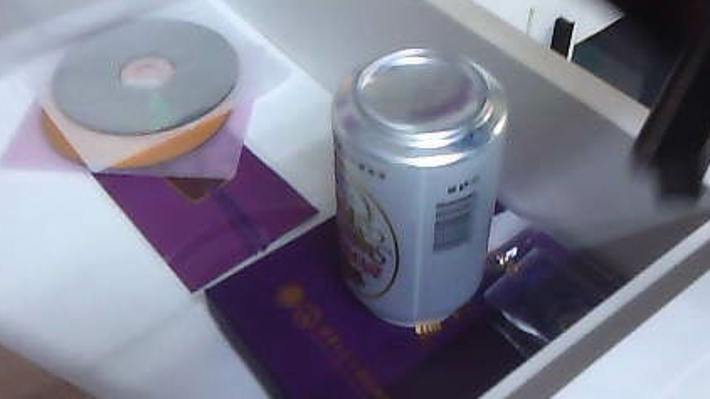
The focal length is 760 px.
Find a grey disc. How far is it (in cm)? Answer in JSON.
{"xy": [142, 78], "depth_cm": 49.8}
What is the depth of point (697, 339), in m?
0.21
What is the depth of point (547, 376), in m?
0.22
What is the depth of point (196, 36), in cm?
53.0
